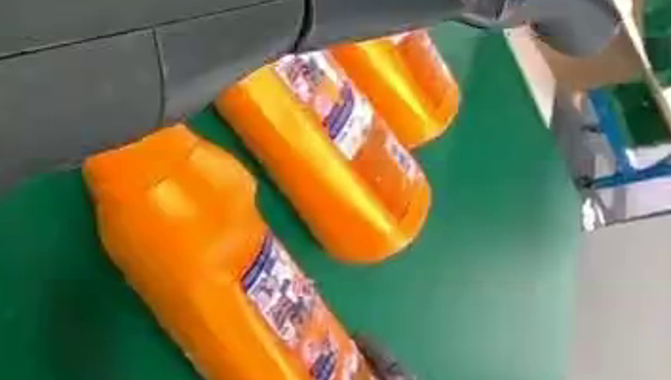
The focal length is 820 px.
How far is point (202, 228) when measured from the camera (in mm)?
374

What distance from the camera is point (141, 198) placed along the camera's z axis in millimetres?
368

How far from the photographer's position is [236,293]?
38.5 cm

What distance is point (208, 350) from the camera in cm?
38.9

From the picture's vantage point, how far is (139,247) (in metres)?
0.374
